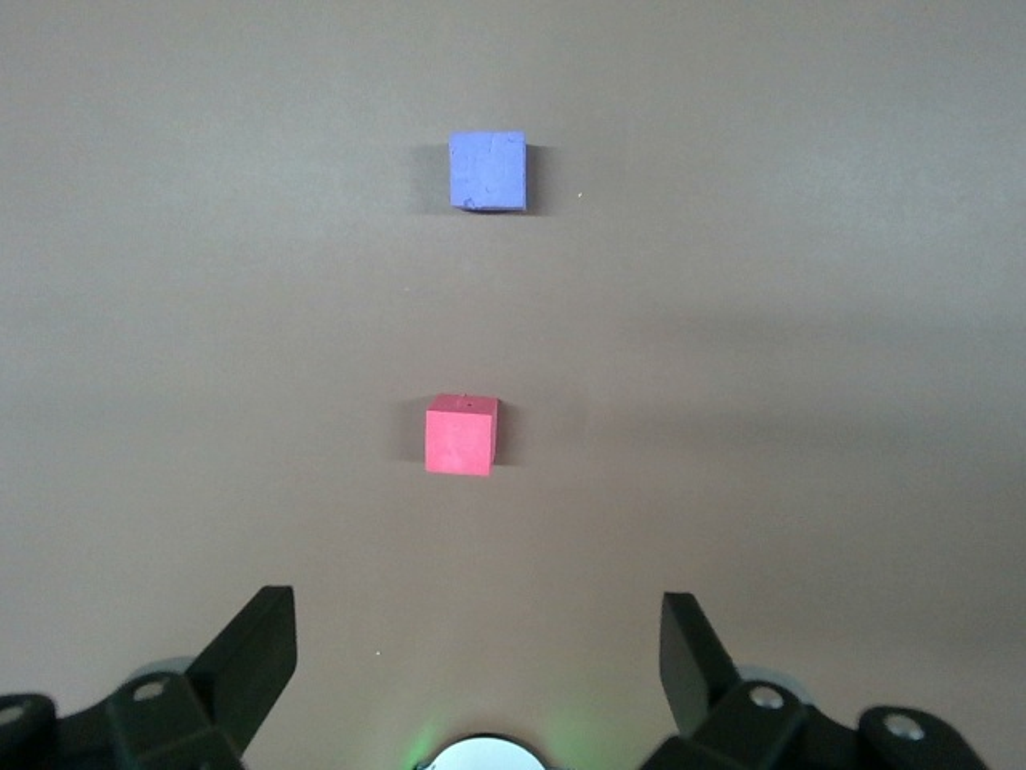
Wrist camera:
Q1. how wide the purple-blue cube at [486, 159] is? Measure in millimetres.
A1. 61

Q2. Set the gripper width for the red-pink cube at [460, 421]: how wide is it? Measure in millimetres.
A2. 63

